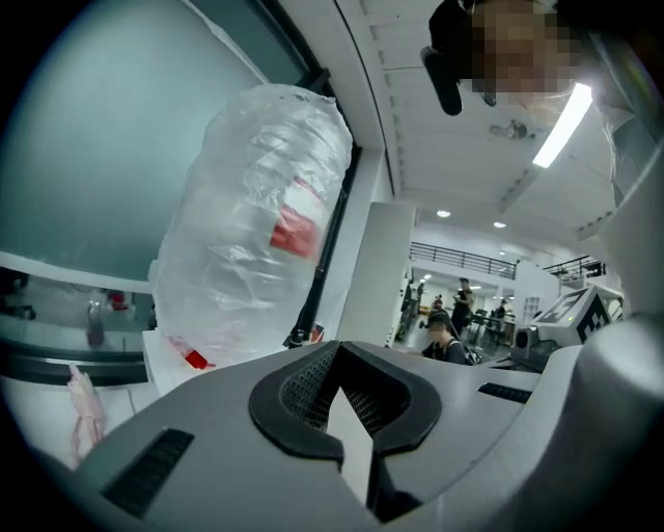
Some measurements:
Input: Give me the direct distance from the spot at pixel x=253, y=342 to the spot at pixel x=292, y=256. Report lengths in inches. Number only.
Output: 5.1
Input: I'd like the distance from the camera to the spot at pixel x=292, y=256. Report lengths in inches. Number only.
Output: 8.4
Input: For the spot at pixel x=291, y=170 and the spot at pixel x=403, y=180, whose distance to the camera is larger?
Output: spot at pixel x=403, y=180
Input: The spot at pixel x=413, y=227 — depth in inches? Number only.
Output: 50.1
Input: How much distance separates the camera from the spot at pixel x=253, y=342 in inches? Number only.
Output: 7.3
